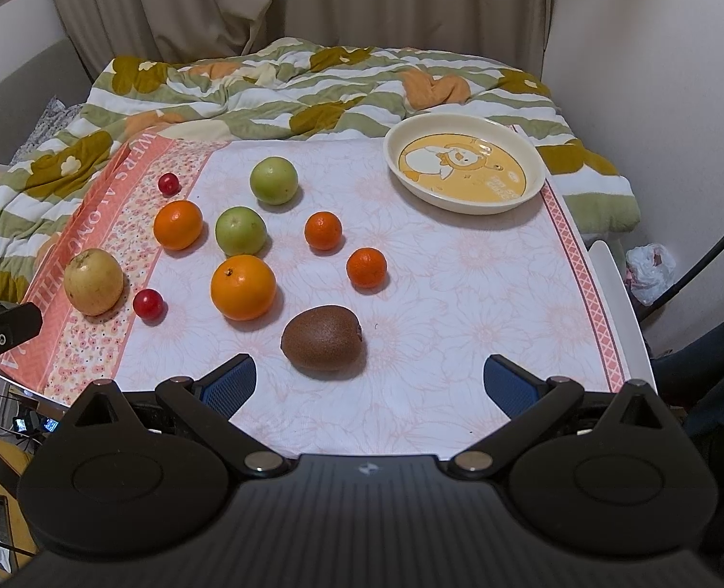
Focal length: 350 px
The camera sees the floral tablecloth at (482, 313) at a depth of 30.8 centimetres.
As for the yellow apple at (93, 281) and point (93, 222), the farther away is point (93, 222).
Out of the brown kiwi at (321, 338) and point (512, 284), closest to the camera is the brown kiwi at (321, 338).
